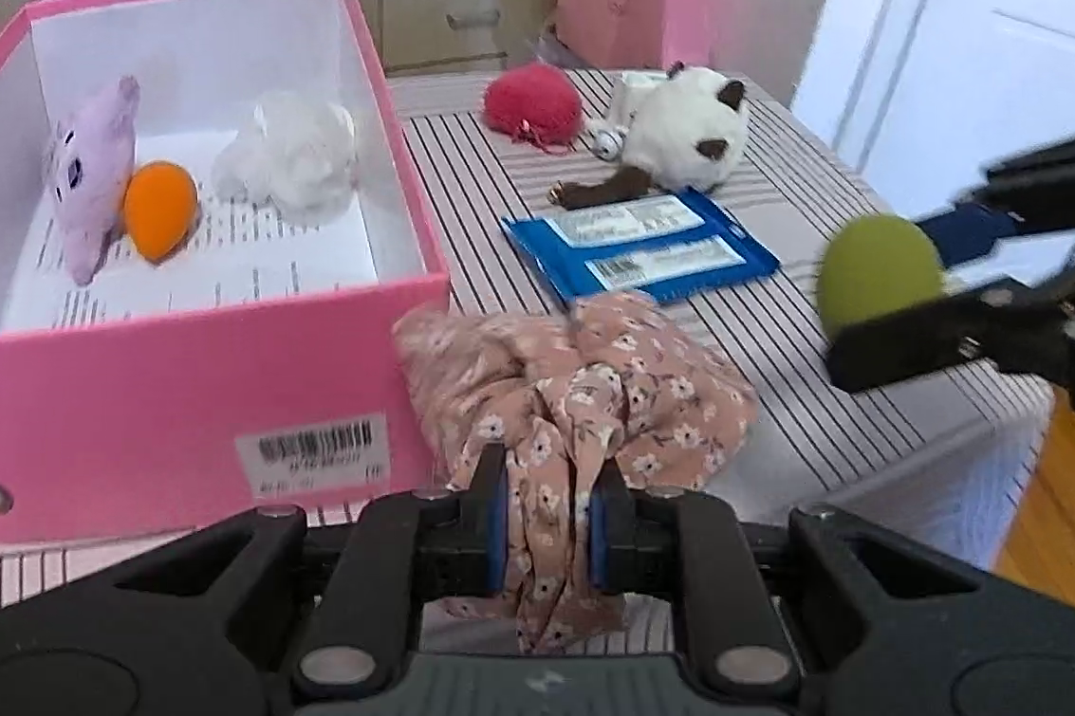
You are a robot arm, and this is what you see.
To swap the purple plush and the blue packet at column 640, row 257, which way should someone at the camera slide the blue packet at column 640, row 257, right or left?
left
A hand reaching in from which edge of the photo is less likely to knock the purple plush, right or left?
right
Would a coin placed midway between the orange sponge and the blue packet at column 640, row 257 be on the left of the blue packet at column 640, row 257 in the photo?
yes
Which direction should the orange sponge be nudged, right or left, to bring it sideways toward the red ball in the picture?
right
